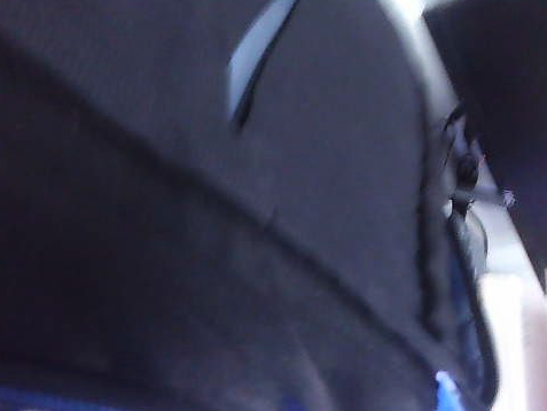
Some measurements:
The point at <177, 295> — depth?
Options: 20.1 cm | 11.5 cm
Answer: 11.5 cm
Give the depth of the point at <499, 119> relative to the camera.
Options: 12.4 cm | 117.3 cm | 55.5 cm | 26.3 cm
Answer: 55.5 cm
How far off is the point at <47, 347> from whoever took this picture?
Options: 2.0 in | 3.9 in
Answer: 3.9 in
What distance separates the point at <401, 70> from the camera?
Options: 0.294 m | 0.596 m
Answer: 0.294 m
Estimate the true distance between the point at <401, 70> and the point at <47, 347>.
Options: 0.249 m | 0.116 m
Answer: 0.249 m
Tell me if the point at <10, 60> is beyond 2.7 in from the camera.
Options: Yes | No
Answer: Yes
